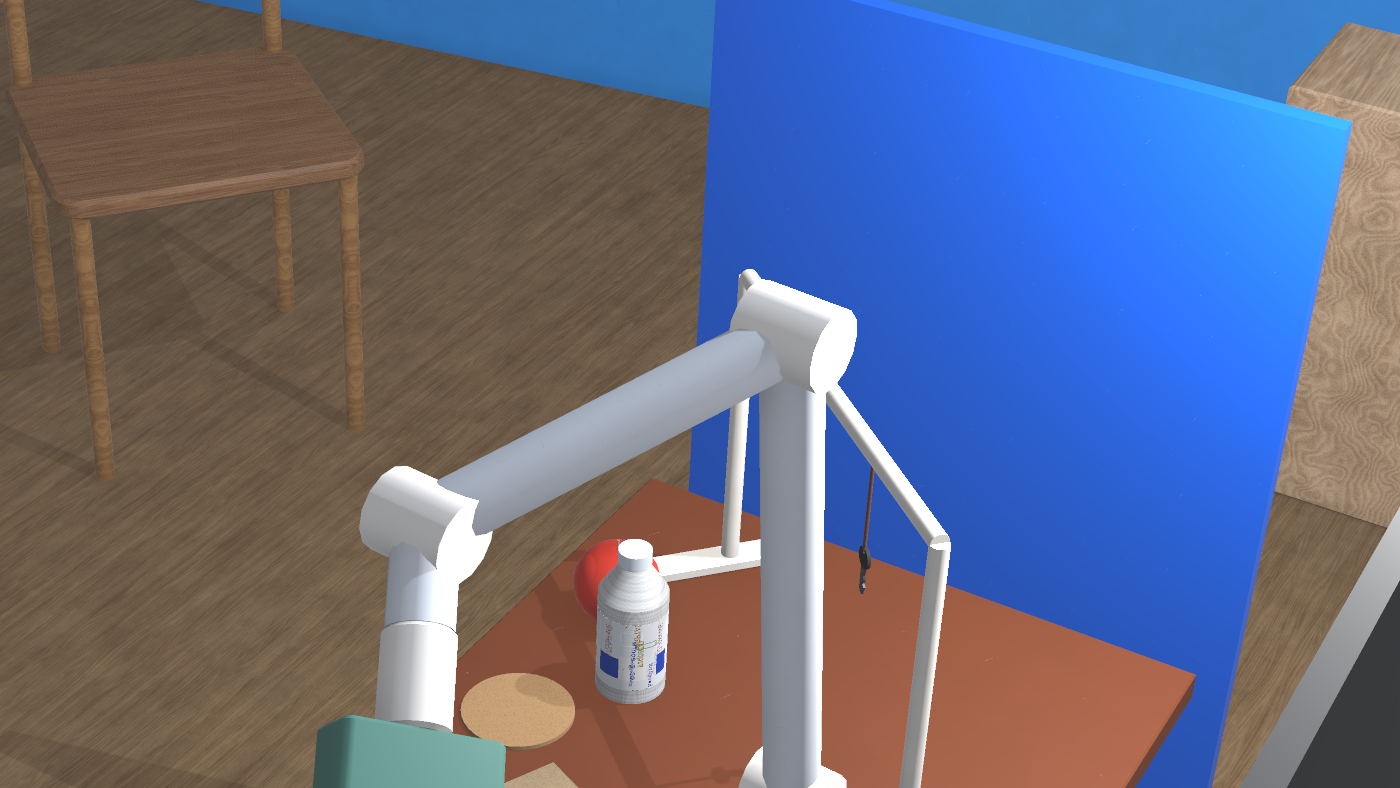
### Estimate depth: the bottle at pixel (632, 627). [meters] Answer in JSON.
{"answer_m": 2.11}

### Estimate depth: the key at pixel (865, 565). [meters] Answer in JSON.
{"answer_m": 2.00}

### Estimate depth: the coaster at pixel (518, 710). [meters] Answer in JSON.
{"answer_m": 2.14}

### Estimate depth: the spot at (136, 450). [meters] Answer in JSON.
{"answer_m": 3.63}

### Estimate depth: the spot at (675, 561). [meters] Answer in JSON.
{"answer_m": 2.32}

### Estimate depth: the spot at (464, 699). [meters] Answer in JSON.
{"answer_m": 2.15}

### Estimate depth: the spot at (785, 533). [meters] Answer in JSON.
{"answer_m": 1.65}

### Kindly provide the distance between the key at pixel (865, 565) and the coaster at pixel (518, 710). [meters] Answer in JSON.
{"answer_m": 0.35}

